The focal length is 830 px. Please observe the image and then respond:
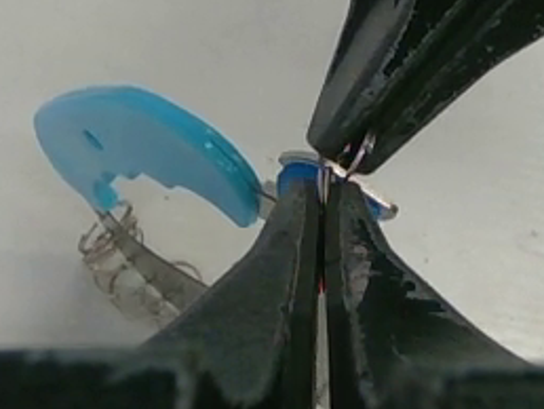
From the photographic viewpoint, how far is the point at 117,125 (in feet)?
0.581

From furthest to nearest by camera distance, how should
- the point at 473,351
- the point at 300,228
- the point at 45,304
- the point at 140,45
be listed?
1. the point at 140,45
2. the point at 45,304
3. the point at 300,228
4. the point at 473,351

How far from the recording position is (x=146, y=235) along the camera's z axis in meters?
0.312

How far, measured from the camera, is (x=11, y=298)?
0.302 meters

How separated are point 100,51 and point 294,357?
0.280 m

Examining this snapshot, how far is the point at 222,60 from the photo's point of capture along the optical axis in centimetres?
34.1

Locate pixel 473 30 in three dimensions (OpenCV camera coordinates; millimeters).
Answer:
(32, -27, 125)

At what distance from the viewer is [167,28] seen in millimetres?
345

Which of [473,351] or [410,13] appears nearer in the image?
[473,351]

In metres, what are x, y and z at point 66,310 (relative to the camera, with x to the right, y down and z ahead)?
(-0.071, 0.036, 0.301)

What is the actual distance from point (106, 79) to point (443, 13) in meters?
0.232

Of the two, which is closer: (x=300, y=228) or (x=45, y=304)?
(x=300, y=228)

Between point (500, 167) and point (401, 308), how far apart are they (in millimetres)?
253

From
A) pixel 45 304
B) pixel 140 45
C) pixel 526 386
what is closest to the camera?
pixel 526 386

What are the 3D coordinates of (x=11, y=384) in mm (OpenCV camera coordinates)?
(-10, 7, 35)

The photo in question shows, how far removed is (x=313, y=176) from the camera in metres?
0.151

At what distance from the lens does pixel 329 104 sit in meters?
0.153

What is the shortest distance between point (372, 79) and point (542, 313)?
7.87 inches

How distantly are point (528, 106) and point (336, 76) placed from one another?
0.209 metres

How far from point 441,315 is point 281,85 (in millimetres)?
257

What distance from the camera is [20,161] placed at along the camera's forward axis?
0.320m

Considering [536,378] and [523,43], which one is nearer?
[536,378]

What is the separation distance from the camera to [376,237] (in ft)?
0.378
